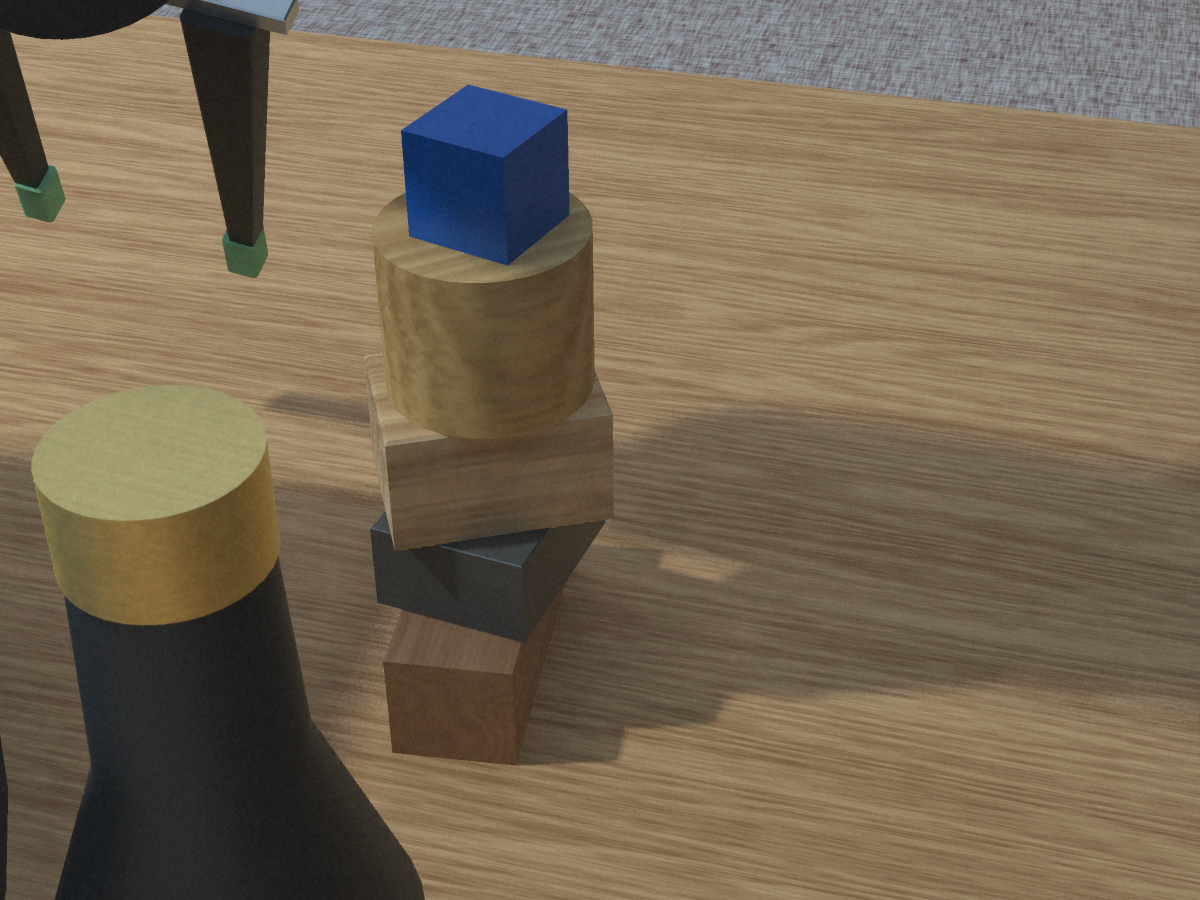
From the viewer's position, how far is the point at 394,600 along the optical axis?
527 mm

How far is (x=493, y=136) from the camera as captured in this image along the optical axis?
0.458m

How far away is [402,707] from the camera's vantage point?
1.706 feet

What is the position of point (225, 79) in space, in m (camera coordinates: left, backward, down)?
(0.099, -0.511, -0.098)

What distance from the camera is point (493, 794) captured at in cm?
51.8

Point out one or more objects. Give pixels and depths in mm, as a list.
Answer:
- cube (486, 173): 454 mm

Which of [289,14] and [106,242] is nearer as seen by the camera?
[289,14]

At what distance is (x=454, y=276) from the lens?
46.2cm

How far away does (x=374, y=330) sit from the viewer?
706 mm

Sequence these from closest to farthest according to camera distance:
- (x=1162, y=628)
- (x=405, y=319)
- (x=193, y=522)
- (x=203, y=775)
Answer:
(x=193, y=522) → (x=203, y=775) → (x=405, y=319) → (x=1162, y=628)

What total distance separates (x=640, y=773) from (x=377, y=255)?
15.8 cm

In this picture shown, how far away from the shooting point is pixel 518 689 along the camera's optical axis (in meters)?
0.519

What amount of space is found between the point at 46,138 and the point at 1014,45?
91.01 inches

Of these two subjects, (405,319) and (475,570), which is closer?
(405,319)

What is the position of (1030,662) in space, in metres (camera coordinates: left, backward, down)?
(-0.124, -0.558, 0.061)

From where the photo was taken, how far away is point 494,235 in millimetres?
463

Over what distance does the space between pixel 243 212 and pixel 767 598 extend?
193 millimetres

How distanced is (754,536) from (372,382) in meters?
0.153
